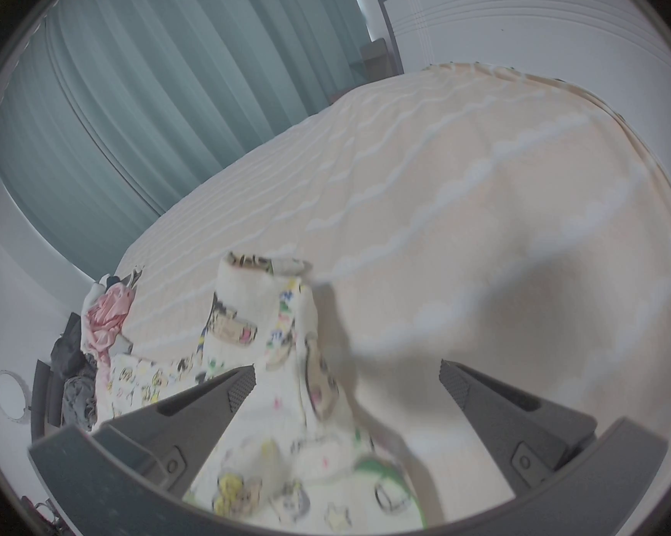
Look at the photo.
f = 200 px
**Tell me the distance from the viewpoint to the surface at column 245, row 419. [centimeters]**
Estimated at 12.8 centimeters.

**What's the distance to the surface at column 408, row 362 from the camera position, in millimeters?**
About 120 millimeters from the camera.

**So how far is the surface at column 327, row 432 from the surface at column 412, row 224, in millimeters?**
About 161 millimeters, straight-line.

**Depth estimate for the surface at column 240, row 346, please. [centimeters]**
Looks like 15.7 centimeters.

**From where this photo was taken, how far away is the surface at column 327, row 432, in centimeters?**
9.2 centimeters.

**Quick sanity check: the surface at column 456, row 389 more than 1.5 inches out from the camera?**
Yep.

